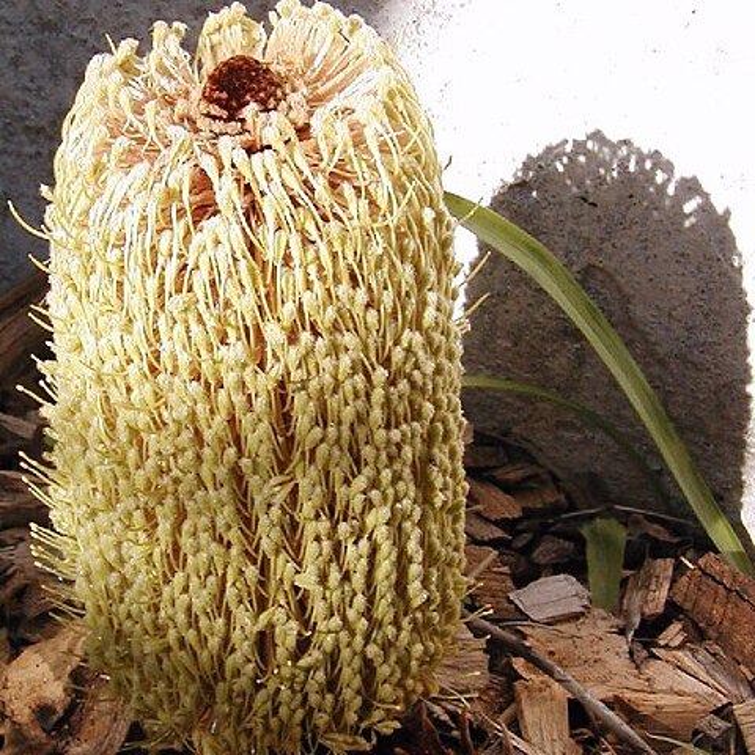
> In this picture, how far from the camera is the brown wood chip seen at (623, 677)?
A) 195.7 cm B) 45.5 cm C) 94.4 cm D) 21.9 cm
B)
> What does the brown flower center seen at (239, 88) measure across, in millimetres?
14 mm
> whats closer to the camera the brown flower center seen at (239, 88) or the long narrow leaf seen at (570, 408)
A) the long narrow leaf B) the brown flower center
B)
